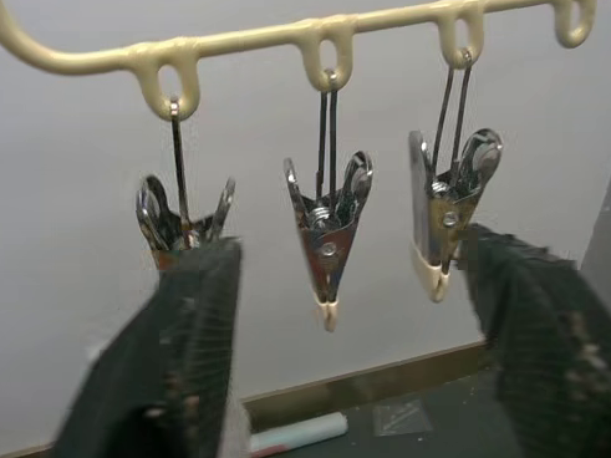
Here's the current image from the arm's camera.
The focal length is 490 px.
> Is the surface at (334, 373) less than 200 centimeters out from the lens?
Yes
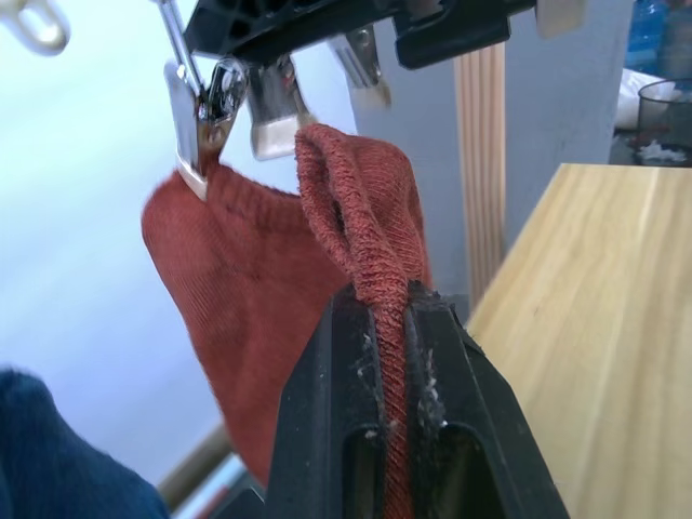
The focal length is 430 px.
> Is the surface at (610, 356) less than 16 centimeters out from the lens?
No
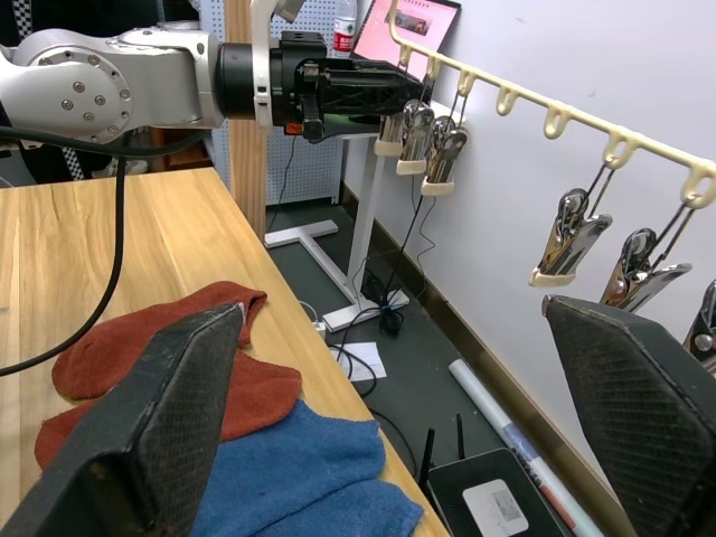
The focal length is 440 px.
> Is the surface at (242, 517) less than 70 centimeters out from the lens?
Yes
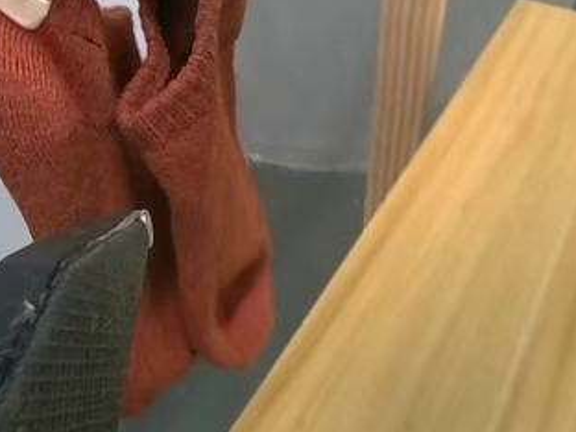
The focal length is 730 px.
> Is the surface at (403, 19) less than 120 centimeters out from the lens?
Yes
